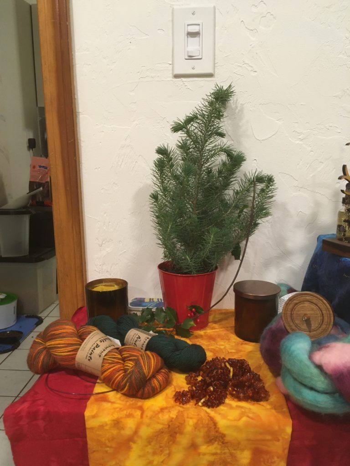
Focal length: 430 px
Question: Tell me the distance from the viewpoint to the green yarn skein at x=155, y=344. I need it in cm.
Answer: 64

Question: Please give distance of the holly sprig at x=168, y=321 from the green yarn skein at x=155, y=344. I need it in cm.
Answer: 11

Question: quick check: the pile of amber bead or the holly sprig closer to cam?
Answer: pile of amber bead

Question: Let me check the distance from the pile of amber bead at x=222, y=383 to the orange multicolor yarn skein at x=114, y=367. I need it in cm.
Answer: 16

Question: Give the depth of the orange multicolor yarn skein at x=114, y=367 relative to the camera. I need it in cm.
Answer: 60

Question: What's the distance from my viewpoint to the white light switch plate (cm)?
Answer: 80

